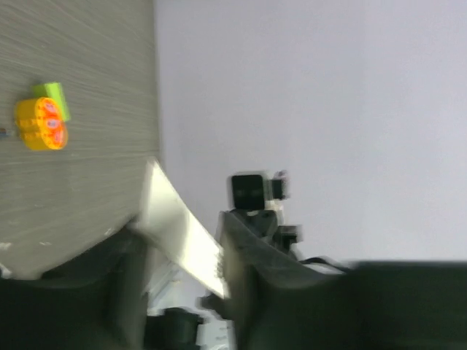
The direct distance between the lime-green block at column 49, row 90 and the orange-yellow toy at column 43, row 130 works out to 58 millimeters.
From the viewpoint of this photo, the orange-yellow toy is 370 millimeters away.
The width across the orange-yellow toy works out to 52 millimeters.
